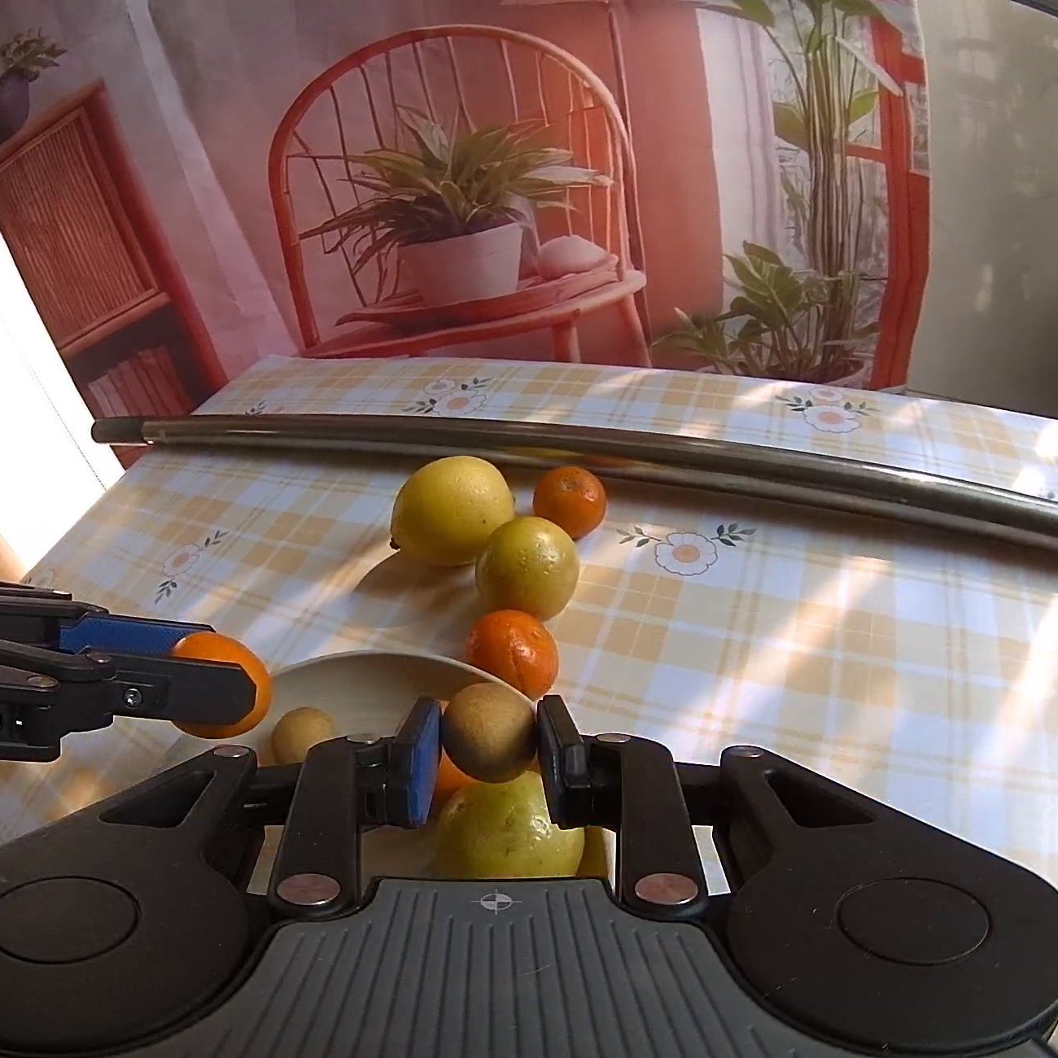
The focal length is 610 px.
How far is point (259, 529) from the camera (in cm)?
38.2
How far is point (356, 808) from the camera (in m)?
0.08
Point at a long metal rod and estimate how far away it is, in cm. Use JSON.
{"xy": [826, 483], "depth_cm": 27.0}
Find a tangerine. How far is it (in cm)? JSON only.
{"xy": [568, 494], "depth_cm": 29.6}
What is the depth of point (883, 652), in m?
0.22
